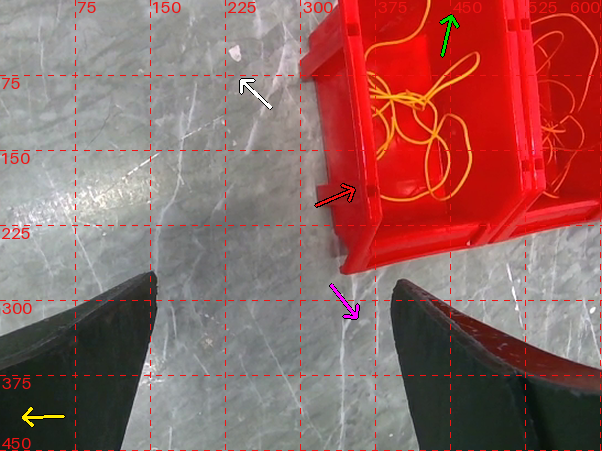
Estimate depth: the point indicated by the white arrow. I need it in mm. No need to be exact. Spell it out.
Two hundred ninety-nine millimetres
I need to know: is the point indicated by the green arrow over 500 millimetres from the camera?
No
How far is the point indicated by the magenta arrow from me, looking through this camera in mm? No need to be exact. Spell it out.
Three hundred thirty-four millimetres
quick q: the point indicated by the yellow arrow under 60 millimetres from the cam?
No
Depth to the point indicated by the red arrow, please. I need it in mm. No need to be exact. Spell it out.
Two hundred sixty-five millimetres
